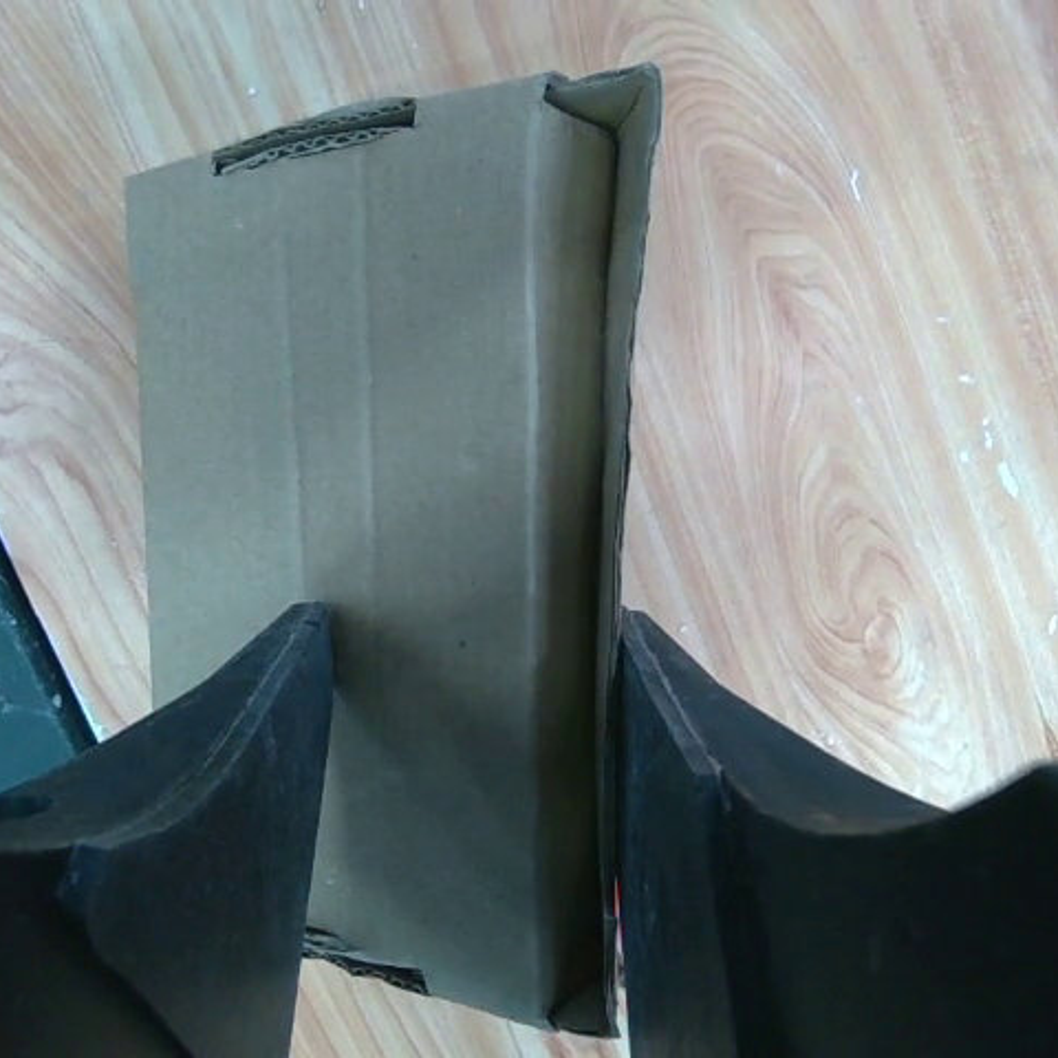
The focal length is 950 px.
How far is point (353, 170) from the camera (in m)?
0.14
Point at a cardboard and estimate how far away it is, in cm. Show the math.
Location: (391, 254)
Opposite edges: (352, 967), (396, 100)
Apparent size = sqrt((396 - 352)^2 + (967 - 100)^2) = 868 px
Real size ≈ 13.2 cm
Distance = focal length * real size / apparent size = 950 * 13.2 / 868 = 14.4 cm
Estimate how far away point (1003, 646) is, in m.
0.23
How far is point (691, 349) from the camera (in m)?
0.21
